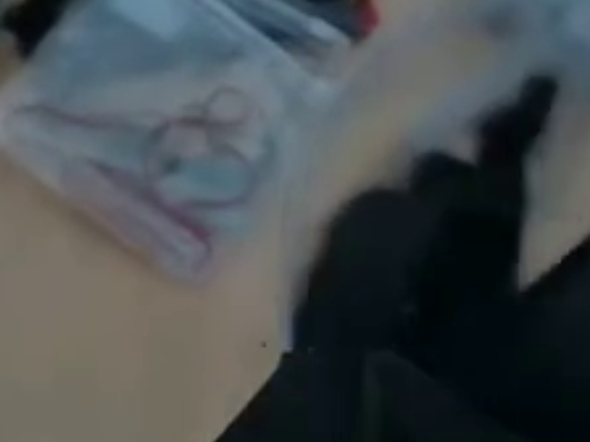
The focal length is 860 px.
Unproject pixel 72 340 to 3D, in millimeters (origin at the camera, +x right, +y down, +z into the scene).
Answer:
(-117, 63, 441)

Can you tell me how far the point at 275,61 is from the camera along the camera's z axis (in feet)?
1.692

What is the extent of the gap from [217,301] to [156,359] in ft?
0.147

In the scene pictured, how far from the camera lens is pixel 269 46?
518 mm

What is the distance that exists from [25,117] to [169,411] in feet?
0.624

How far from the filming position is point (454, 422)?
84mm

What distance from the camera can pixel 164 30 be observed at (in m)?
0.507

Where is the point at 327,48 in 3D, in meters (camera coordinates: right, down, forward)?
(0.020, -0.105, 0.526)

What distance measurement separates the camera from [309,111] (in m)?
0.509

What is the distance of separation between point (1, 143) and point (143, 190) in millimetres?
87

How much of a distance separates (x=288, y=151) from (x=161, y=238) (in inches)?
3.58

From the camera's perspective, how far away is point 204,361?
1.444 ft

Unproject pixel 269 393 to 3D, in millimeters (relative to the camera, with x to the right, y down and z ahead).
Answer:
(-3, 18, 90)

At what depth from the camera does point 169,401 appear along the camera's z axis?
1.408 feet

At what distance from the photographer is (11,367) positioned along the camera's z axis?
43.3cm

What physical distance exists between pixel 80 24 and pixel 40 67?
3.5 cm

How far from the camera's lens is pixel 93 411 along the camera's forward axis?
425mm
